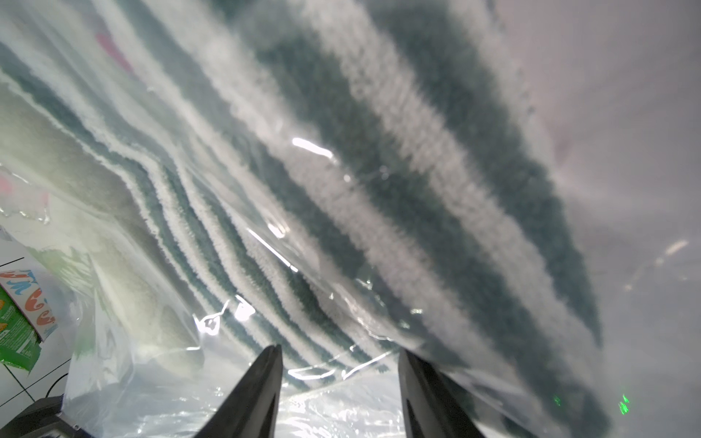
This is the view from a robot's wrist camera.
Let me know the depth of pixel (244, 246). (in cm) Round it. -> 10 centimetres.
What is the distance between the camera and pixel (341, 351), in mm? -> Its depth is about 110 millimetres.
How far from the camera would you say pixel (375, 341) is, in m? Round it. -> Roughly 0.10 metres.
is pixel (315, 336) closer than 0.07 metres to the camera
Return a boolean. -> false
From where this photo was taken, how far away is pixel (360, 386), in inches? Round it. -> It's about 5 inches away.
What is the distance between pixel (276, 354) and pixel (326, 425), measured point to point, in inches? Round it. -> About 4 inches apart.
